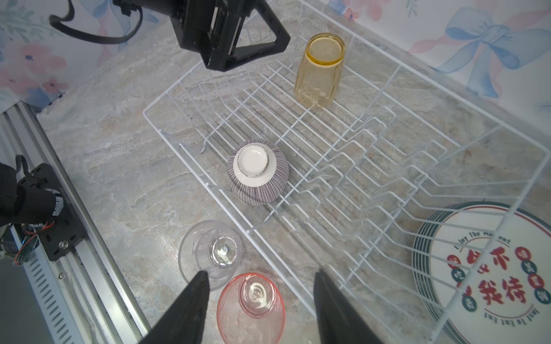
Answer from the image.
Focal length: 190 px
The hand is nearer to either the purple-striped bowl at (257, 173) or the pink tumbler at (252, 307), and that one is the purple-striped bowl.
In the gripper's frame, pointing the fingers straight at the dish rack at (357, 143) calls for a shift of 192 mm right and 33 mm down.
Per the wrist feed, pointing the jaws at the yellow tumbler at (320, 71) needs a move up.
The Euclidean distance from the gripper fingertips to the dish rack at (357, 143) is 351 mm.
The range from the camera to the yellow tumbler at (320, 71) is 308 mm.
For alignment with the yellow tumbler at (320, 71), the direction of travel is right.
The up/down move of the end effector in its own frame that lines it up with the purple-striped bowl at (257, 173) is 44 mm down.
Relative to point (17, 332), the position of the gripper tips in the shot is higher.
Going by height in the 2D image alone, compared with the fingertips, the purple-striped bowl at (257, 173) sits higher.
